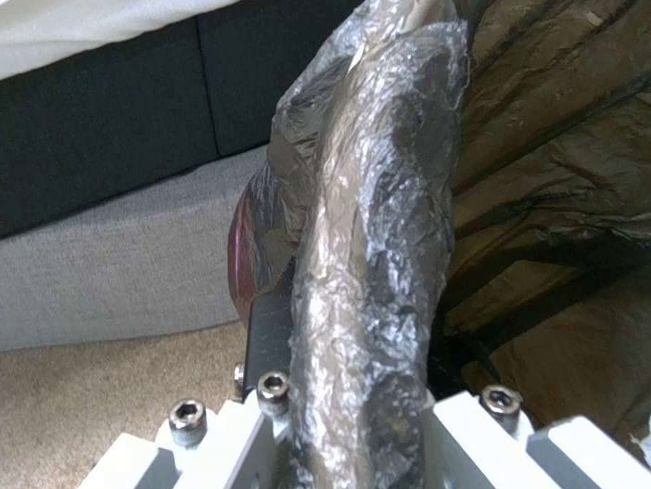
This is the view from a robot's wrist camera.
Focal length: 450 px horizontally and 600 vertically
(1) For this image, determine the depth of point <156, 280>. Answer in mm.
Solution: 507
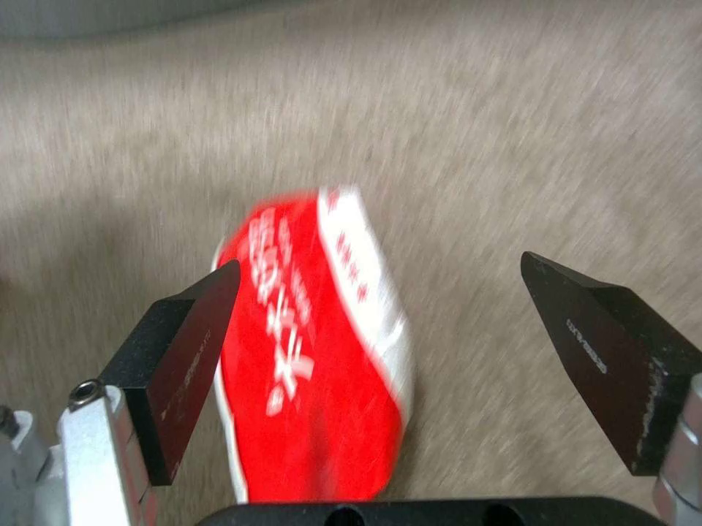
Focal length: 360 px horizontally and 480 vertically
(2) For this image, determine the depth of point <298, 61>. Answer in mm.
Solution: 356
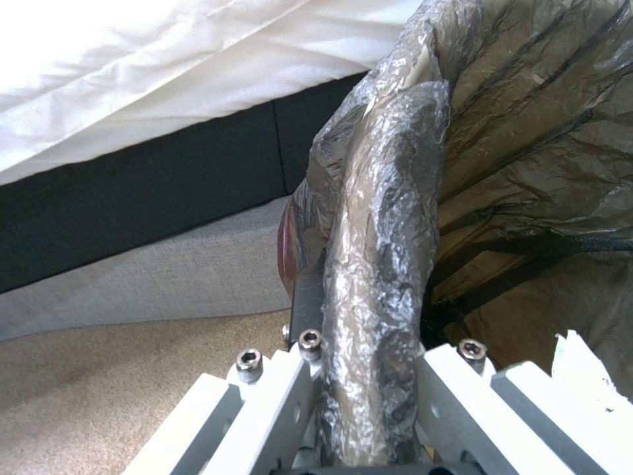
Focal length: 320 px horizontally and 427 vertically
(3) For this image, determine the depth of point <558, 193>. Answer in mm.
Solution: 214
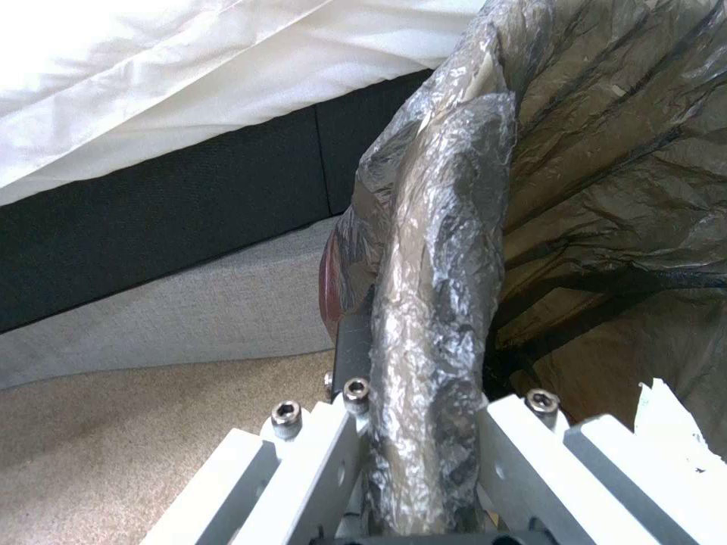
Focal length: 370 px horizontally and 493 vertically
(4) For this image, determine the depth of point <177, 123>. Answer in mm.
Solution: 343
